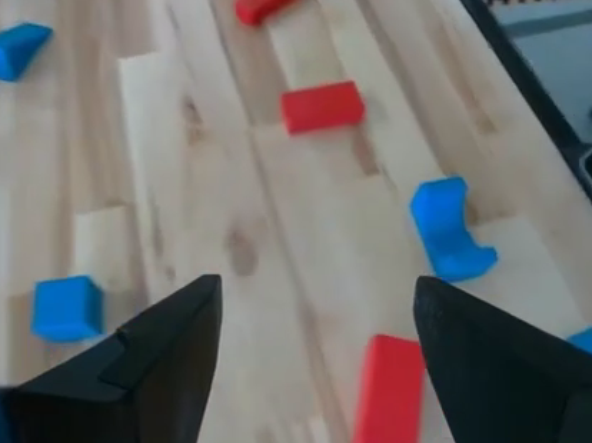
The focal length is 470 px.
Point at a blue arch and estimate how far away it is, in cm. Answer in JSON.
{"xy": [452, 229], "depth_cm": 30.4}
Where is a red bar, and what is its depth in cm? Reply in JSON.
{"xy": [388, 395], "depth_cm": 24.4}
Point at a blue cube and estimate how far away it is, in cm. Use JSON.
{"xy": [69, 307], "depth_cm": 26.3}
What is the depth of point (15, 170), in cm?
33.9
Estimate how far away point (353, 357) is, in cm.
27.9
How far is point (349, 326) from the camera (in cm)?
28.8
